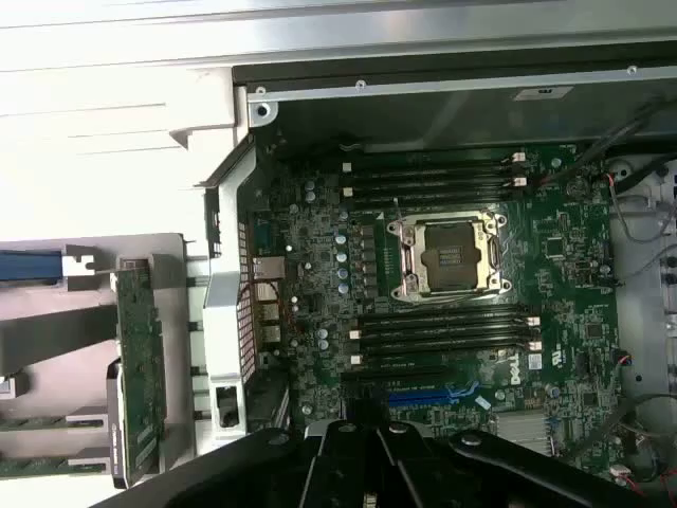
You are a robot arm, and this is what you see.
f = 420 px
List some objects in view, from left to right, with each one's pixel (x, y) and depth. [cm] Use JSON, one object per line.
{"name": "blue metal part", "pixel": [15, 266], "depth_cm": 28.0}
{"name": "green computer motherboard", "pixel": [525, 351], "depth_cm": 35.5}

